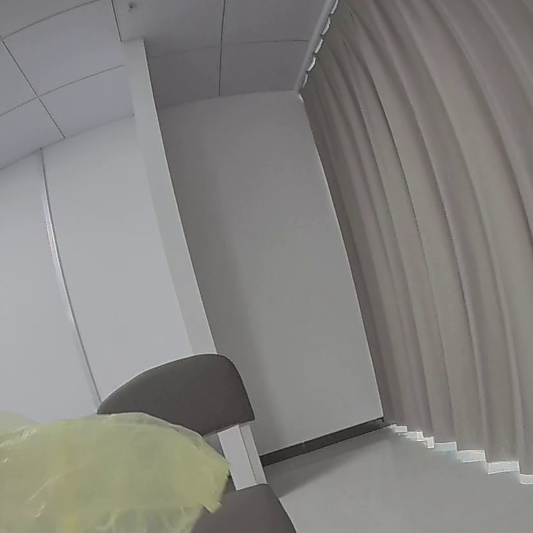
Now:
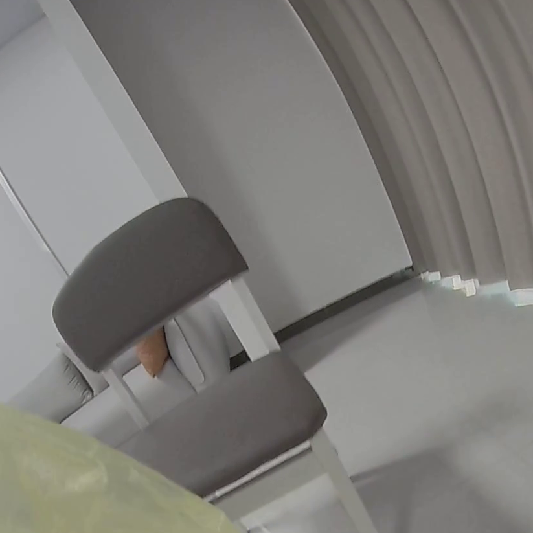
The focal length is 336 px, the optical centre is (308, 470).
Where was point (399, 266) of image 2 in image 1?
[372, 416]
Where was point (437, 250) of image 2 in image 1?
[406, 406]
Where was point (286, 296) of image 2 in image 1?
[271, 425]
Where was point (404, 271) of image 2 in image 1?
[376, 420]
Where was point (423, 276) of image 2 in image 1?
[391, 427]
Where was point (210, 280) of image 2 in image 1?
[223, 423]
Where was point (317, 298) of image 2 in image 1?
[298, 433]
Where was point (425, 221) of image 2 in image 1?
[398, 382]
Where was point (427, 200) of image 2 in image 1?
[401, 365]
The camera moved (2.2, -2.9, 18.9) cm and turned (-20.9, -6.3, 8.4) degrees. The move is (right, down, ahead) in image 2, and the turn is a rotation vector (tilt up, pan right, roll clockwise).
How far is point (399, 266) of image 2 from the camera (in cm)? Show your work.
Same point in image 1: (372, 416)
Lens distortion: too large to triangulate
Estimated depth ≈ 200.9 cm
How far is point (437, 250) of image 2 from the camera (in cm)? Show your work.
Same point in image 1: (406, 406)
Lens distortion: too large to triangulate
Estimated depth ≈ 164.3 cm
